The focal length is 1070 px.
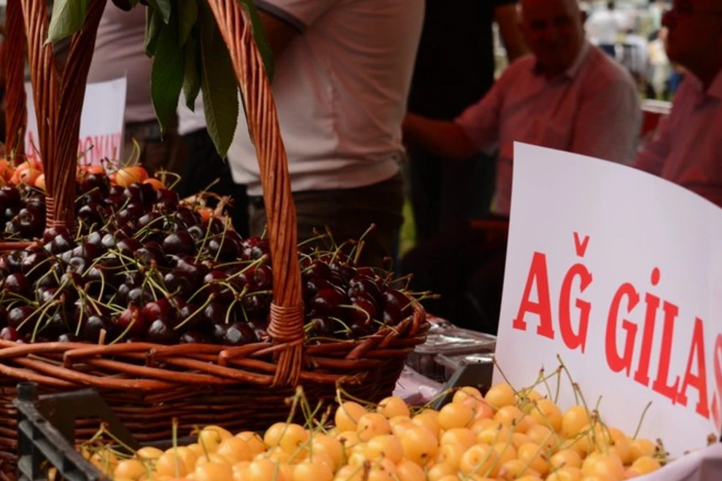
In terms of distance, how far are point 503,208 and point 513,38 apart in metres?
1.09

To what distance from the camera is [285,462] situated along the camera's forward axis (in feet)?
2.84

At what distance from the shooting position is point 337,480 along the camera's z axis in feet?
2.75

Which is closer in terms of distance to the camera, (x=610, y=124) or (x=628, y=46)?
(x=610, y=124)

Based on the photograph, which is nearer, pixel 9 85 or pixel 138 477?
pixel 138 477

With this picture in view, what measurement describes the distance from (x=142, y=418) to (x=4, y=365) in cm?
14

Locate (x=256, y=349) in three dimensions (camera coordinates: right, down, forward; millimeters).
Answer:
(-99, 103, 1010)

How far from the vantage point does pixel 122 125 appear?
2039mm

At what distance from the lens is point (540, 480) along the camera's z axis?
0.86 meters

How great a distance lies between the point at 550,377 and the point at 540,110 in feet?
9.55

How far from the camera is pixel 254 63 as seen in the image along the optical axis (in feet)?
3.34

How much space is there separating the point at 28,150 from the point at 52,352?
4.65 feet

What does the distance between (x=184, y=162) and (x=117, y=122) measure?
96cm

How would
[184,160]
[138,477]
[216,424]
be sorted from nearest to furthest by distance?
[138,477] < [216,424] < [184,160]

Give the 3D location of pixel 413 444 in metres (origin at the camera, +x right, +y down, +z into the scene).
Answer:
(0.04, 0.17, 0.90)

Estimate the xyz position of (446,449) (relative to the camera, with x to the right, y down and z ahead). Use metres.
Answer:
(0.07, 0.18, 0.90)

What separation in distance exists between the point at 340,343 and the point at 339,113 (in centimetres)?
131

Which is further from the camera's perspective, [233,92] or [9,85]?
[9,85]

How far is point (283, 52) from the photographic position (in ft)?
7.44

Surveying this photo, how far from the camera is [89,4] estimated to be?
53.8 inches

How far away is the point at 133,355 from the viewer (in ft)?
3.27

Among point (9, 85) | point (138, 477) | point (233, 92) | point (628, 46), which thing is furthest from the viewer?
point (628, 46)

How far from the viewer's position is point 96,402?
3.08ft
